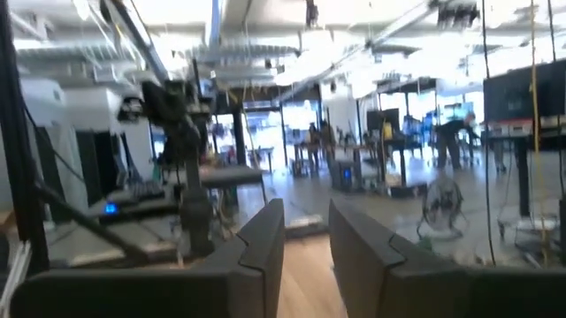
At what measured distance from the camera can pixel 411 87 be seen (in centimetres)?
522.8

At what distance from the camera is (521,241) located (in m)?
2.454

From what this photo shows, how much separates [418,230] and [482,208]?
1.237 meters

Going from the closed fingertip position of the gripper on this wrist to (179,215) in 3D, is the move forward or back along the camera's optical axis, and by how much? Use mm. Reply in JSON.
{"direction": "forward", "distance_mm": 648}

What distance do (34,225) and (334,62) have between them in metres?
5.063

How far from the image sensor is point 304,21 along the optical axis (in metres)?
4.477

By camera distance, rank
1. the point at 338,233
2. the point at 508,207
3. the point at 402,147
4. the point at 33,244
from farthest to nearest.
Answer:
the point at 402,147
the point at 508,207
the point at 33,244
the point at 338,233

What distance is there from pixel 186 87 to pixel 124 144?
508.8 cm

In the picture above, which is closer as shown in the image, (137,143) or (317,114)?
(137,143)

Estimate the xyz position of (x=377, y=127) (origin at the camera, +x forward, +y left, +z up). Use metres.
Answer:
(4.761, -1.598, 0.565)

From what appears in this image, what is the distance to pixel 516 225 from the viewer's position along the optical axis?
263.4 cm

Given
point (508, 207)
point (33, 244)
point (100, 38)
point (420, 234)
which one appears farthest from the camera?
point (100, 38)

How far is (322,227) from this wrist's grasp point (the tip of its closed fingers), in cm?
75.7

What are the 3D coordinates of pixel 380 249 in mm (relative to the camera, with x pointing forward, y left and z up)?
(67, -24, -21)

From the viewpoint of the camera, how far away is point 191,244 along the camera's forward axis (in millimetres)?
738

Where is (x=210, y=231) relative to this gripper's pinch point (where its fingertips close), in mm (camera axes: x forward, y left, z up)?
(646, 197, -167)

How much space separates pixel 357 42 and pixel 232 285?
5.360 m

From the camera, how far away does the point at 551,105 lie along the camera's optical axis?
2063 millimetres

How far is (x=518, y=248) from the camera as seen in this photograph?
94.15 inches

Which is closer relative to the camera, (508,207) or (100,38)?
(508,207)

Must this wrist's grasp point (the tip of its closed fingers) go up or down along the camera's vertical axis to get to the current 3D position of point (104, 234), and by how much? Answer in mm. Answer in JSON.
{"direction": "down", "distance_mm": 154}

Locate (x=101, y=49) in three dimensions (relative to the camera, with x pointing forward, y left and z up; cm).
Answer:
(423.6, 267.6, 166.6)

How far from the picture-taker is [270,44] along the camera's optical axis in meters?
4.671

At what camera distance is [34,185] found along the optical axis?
62.8cm

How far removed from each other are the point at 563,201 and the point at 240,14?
411.3cm

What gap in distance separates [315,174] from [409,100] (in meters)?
2.193

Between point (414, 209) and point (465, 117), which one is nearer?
point (414, 209)
